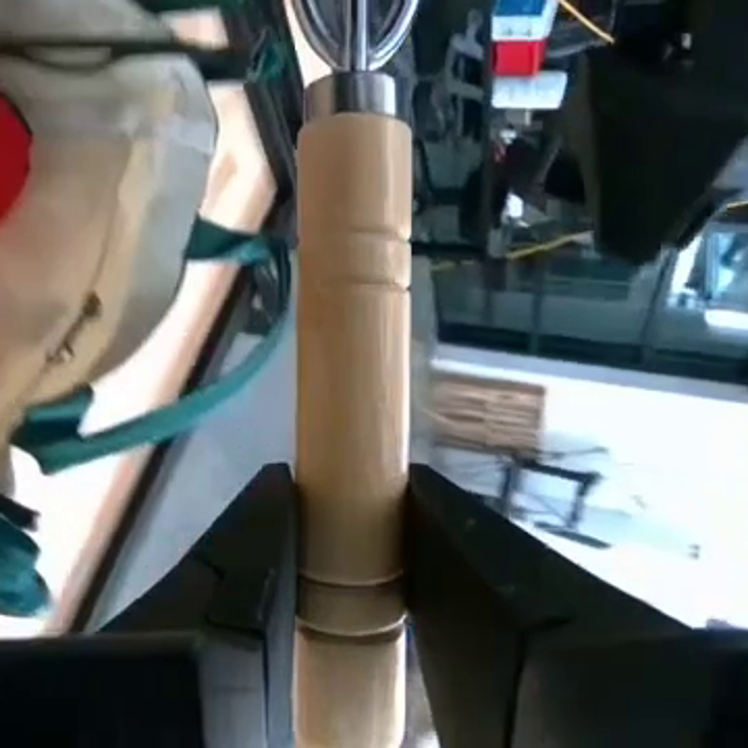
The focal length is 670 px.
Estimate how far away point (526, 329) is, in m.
5.177
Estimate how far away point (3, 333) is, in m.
0.261
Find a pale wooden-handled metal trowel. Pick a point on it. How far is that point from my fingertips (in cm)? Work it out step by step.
Where the fingertips would meet: pixel (356, 486), depth ≈ 10.9 cm
Pale wooden-handled metal trowel: pixel (354, 314), depth ≈ 8.9 cm
Ahead = object depth − fingertip depth = 8.9 − 10.9 = -2.0 cm
Right of the fingertips ≈ -0.2 cm
Down from the fingertips ≈ -2.6 cm
Total distance = √(ahead² + right² + down²) = √((-2.0)² + (-0.2)² + (-2.6)²) = 3.3 cm
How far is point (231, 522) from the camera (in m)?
0.083
